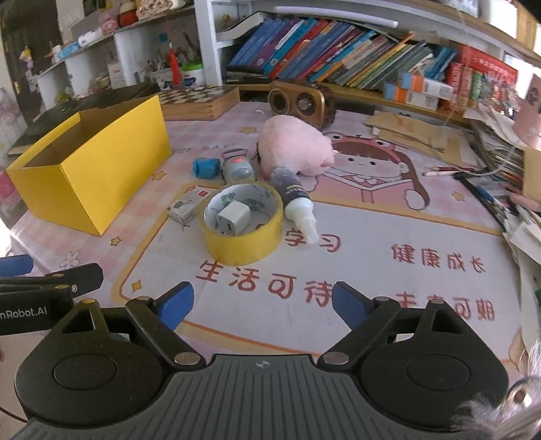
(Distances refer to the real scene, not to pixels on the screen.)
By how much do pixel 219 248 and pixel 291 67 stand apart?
586 mm

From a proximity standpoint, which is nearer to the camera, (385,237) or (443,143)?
(385,237)

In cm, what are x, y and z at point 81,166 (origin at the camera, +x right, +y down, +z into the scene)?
(-21.8, -7.2, 24.6)

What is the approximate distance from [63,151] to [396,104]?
77.1 cm

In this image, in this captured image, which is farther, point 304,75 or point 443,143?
point 304,75

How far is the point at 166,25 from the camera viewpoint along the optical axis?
0.750m

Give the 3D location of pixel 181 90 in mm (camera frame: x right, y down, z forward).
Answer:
(-223, -378, 616)

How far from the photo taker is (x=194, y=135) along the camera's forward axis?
1.591 feet

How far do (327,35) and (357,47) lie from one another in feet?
0.274

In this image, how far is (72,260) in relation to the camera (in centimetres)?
26.9

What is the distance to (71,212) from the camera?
0.276m

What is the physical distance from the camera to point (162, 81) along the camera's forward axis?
0.777 metres

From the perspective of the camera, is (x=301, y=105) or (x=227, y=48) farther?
(x=227, y=48)

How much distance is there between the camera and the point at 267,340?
0.653 feet

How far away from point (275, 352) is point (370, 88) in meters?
0.659

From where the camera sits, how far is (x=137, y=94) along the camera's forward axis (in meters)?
0.647

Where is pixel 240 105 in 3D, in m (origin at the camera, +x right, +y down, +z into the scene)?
(-0.052, -0.303, 0.594)

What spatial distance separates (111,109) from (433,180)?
0.592 metres

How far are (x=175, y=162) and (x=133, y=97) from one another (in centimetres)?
44.1

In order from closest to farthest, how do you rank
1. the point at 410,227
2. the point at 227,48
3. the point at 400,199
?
1. the point at 410,227
2. the point at 400,199
3. the point at 227,48

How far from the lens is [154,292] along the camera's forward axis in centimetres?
23.6

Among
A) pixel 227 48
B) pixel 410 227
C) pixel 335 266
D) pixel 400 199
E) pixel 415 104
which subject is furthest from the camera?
pixel 227 48

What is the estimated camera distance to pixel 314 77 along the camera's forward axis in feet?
1.956
